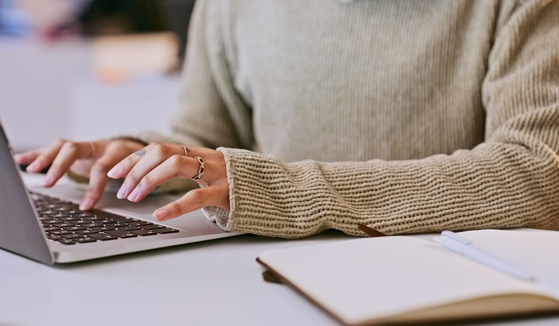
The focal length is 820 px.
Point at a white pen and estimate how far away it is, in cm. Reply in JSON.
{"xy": [480, 255], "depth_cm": 84.7}
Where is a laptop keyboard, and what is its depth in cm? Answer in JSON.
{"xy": [88, 223], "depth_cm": 100.5}
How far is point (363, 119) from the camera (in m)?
1.362
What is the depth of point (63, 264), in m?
0.888
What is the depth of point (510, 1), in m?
1.245
